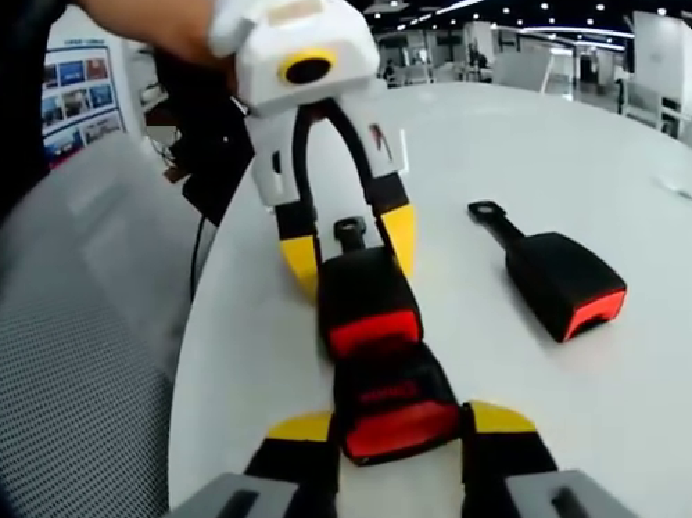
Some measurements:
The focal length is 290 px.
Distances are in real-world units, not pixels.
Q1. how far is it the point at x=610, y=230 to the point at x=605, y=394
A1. 167 mm

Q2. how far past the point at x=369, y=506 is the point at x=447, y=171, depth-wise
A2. 239 mm

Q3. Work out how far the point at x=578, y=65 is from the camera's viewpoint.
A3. 3496 mm

